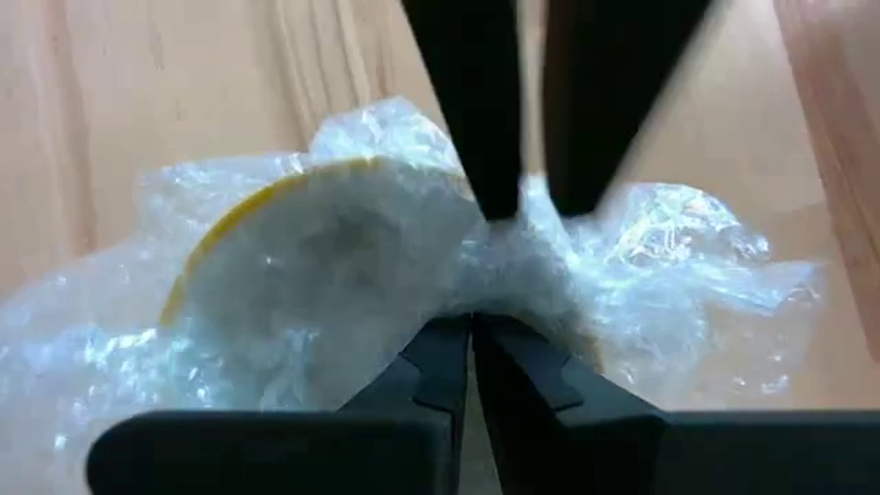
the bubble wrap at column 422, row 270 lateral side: left
